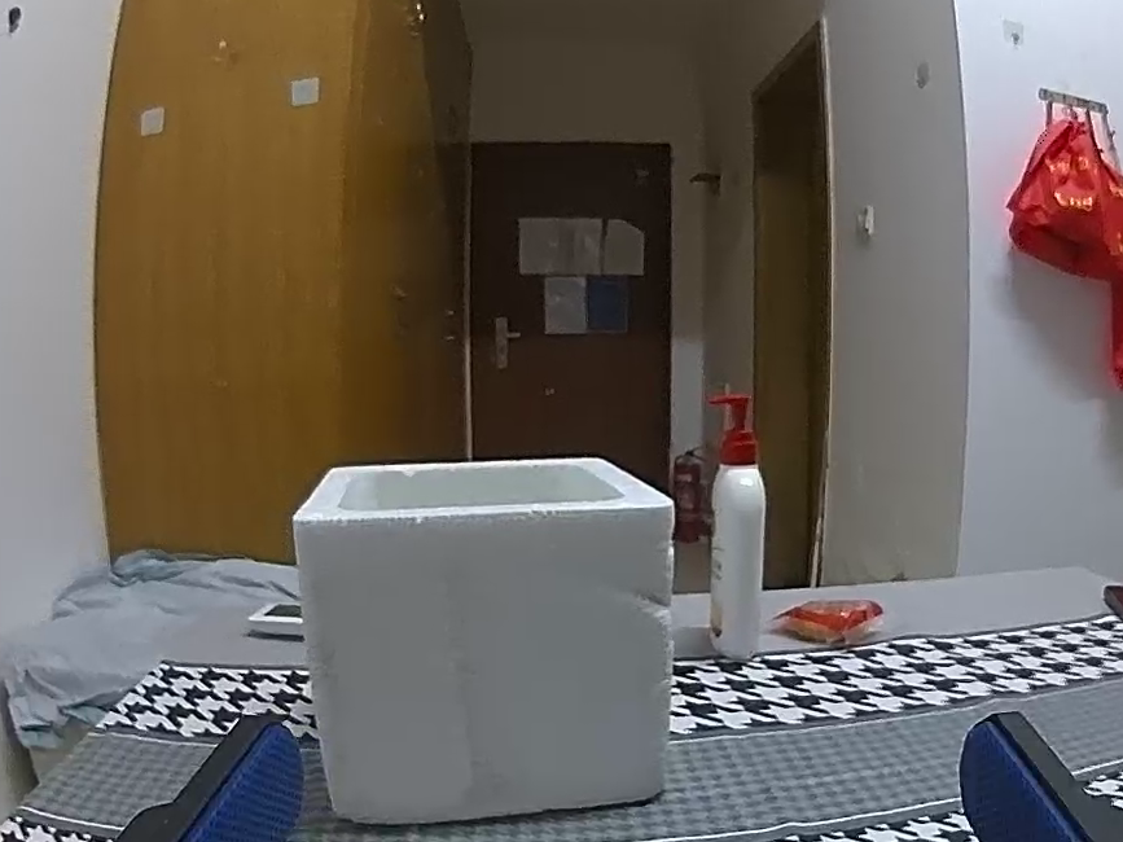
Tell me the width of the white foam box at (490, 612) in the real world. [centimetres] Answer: Approximately 17.5 centimetres
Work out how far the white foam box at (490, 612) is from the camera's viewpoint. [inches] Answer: Approximately 14.1 inches
